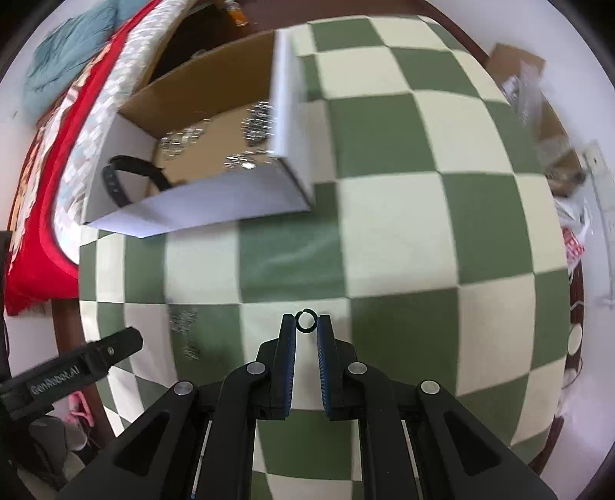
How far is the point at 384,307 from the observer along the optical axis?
0.460ft

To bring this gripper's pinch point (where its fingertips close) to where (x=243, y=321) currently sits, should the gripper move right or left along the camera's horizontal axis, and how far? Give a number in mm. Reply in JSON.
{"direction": "left", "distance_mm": 45}

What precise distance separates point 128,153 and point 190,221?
11.6 cm

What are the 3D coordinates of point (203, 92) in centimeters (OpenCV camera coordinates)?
(-8.9, -14.7, 15.4)

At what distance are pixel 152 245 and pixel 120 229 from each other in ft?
0.146

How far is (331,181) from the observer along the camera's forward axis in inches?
6.11

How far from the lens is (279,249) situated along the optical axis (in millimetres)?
158

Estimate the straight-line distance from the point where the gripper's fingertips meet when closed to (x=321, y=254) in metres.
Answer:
0.048

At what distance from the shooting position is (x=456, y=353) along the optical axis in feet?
0.412

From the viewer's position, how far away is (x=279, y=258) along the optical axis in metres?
0.158

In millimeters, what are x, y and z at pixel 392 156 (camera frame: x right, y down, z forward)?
(61, -74, 147)

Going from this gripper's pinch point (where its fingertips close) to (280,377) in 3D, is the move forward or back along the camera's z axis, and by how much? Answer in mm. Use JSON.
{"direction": "back", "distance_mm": 59}

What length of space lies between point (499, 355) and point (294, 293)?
157 millimetres

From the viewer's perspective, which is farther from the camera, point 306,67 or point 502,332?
point 306,67

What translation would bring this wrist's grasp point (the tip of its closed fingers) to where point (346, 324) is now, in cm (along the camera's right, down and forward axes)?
(2.4, 0.3, 1.5)

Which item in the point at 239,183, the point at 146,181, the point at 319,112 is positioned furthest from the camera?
the point at 146,181

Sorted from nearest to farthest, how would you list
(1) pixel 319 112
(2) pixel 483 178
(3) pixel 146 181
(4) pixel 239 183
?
(4) pixel 239 183, (2) pixel 483 178, (1) pixel 319 112, (3) pixel 146 181

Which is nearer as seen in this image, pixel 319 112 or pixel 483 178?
pixel 483 178

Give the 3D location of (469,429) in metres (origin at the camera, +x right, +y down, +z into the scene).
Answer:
(0.046, 0.047, 0.041)

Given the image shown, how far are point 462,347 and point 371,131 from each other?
0.165 m

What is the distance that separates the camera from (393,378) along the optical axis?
134 millimetres

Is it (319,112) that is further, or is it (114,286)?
(114,286)

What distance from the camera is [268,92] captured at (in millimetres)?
166

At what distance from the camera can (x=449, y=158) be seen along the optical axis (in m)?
0.137

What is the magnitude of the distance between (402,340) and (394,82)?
20.6 cm

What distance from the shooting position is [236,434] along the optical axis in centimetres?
4.7

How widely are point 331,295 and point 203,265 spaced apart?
0.100m
